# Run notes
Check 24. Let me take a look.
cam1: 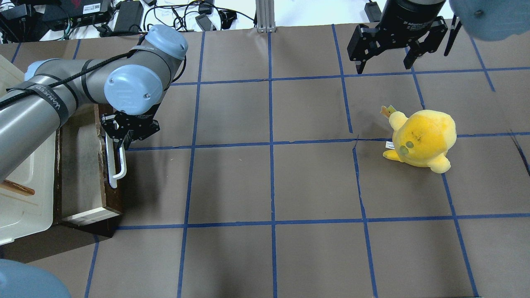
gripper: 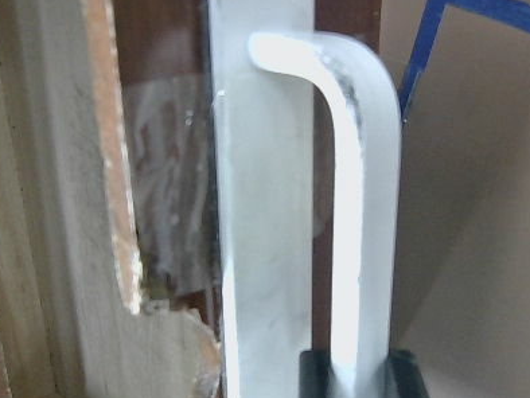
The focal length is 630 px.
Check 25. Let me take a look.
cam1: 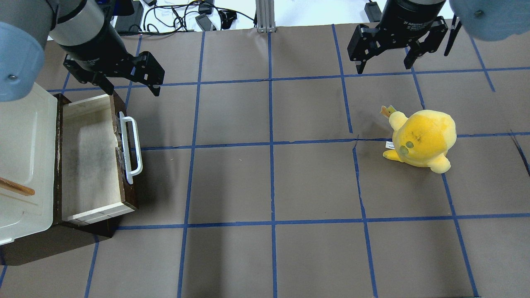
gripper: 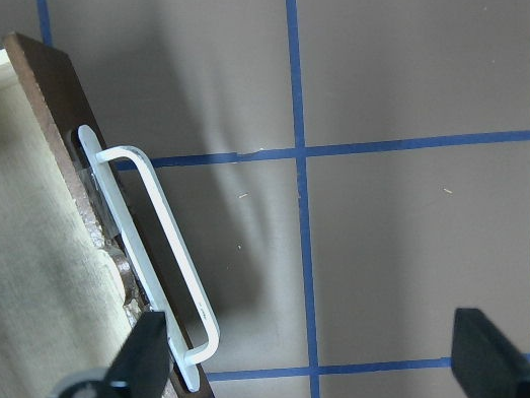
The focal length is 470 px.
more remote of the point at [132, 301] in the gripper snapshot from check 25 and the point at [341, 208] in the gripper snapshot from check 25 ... point at [341, 208] in the gripper snapshot from check 25
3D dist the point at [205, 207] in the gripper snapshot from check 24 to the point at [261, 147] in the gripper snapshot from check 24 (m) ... 0.019
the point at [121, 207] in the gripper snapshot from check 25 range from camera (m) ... 0.326
